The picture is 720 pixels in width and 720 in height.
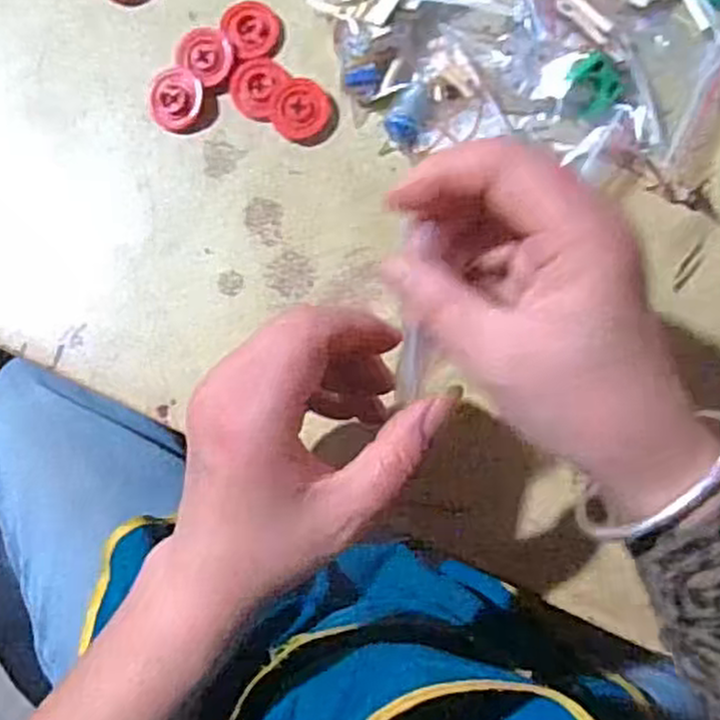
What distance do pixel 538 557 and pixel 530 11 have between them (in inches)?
10.92

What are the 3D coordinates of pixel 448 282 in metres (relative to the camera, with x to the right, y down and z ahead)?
(0.031, -0.028, 0.275)

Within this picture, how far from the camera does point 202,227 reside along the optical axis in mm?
416

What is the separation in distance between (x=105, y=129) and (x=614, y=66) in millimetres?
277

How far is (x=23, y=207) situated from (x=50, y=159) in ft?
0.107

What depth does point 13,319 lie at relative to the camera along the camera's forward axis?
414 mm

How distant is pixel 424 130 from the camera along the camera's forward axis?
1.313ft

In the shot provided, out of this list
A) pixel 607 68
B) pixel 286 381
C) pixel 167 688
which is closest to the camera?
pixel 286 381

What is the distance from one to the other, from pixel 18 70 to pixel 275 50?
0.155 meters

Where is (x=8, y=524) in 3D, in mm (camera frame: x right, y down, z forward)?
(-282, 131, 576)

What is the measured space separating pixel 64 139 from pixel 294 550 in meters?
0.288

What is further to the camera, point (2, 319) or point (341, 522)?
point (2, 319)

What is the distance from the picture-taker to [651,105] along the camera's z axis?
1.307 ft

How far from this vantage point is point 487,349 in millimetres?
266

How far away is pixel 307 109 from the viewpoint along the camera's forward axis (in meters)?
0.411

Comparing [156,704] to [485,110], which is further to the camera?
[485,110]

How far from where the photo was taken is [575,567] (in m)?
0.390

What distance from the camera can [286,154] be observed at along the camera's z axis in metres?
0.414

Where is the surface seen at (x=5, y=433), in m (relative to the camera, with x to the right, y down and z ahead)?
(-0.289, 0.059, 0.586)

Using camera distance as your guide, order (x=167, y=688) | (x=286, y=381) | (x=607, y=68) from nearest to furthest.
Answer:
(x=286, y=381) < (x=167, y=688) < (x=607, y=68)

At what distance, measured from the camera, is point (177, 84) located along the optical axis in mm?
411

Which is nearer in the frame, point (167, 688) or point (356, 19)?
point (167, 688)

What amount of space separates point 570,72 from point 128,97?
0.792 feet
